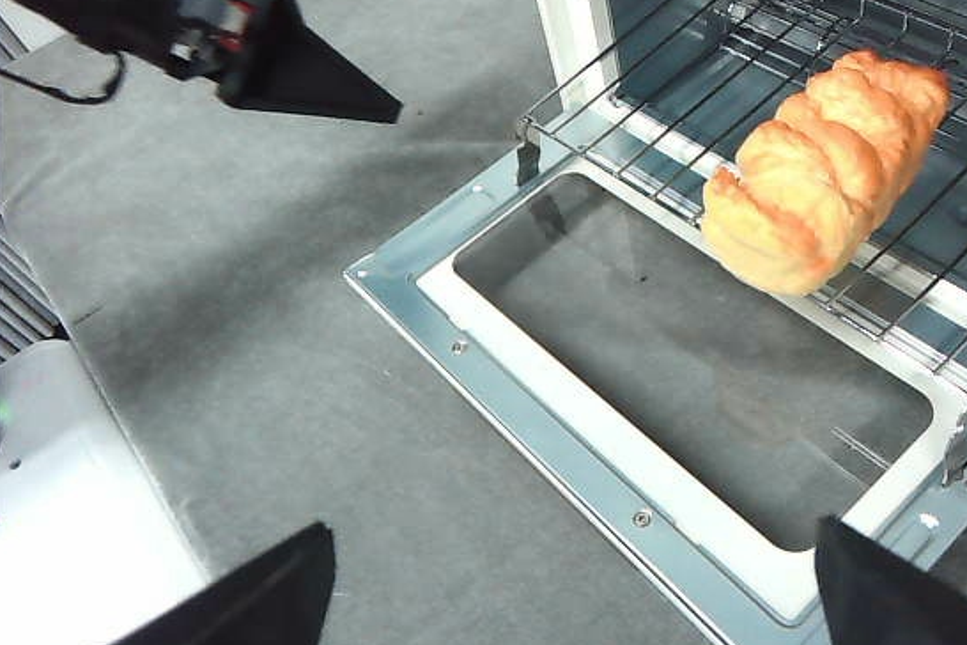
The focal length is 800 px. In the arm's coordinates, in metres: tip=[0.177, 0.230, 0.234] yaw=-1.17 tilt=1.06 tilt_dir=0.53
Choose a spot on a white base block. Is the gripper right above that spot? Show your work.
White base block: pixel (64, 518)
Spot straight below the gripper: below the picture
Gap right in the picture ≈ -0.305 m
Gap up in the picture ≈ 0.130 m
Picture right, in the arm's axes = (cos(yaw), sin(yaw)) = (cos(-1.17), sin(-1.17)) = (0.390, -0.921)
Picture up, in the arm's axes = (-sin(yaw), cos(yaw)) = (0.921, 0.390)
Move = gap right × picture right + gap up × picture up = -0.305 × (0.390, -0.921) + 0.130 × (0.921, 0.390) = (0.001, 0.332) m
New position = tip + move = (0.177, 0.230) + (0.001, 0.332) = (0.178, 0.562) m
Distance to move = √(0.001² + 0.332²) = 0.332 m
Lined up (within 0.02 m)? 0.332 ≥ 0.02, so no
